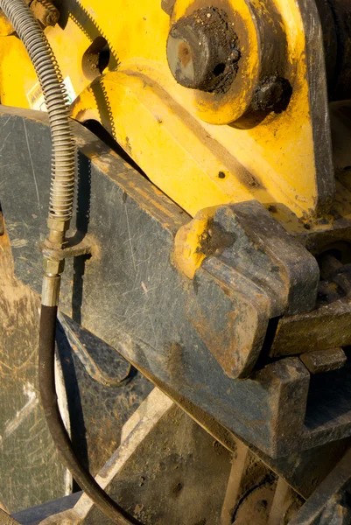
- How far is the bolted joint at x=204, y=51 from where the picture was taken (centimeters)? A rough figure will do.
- The bolted joint at x=204, y=51 appears at a camera distance of 154 cm.
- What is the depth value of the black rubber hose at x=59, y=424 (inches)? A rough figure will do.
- The z-distance from the camera to the black rubber hose at x=59, y=424 is 67 in.
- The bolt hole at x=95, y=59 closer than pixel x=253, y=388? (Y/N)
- N
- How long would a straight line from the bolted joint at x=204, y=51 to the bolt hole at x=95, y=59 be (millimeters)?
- The vector from the bolted joint at x=204, y=51 to the bolt hole at x=95, y=59 has a length of 396 mm.
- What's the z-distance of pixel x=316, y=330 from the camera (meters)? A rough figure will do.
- The estimated depth of pixel x=316, y=330 from the camera is 1.50 m.
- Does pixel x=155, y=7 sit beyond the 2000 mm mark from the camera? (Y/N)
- N
